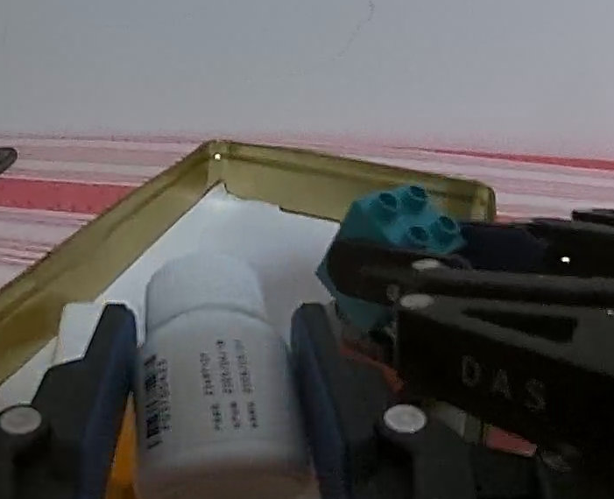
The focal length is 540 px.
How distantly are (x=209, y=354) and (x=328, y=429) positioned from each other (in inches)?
1.07

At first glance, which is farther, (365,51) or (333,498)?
(365,51)

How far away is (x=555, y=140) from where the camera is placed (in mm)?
498

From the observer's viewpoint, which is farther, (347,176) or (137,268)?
(347,176)

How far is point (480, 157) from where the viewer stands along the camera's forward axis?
0.477 metres

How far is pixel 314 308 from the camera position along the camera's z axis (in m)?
0.117

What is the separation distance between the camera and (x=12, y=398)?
0.190 m

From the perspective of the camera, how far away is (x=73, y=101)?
0.558 meters

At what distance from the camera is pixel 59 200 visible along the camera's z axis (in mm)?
364

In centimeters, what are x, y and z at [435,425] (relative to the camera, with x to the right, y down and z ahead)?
(2.2, 2.9, 8.4)

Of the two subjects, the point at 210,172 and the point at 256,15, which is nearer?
the point at 210,172

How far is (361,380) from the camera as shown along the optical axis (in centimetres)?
9.6

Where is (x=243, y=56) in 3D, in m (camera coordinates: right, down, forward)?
(-0.060, -0.189, 0.504)

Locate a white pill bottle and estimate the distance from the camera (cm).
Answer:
(215, 400), 9.3 cm

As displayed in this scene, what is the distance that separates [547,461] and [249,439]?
5.1cm

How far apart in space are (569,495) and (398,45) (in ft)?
1.530

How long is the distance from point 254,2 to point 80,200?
10.15 inches

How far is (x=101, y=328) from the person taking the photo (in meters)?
0.105
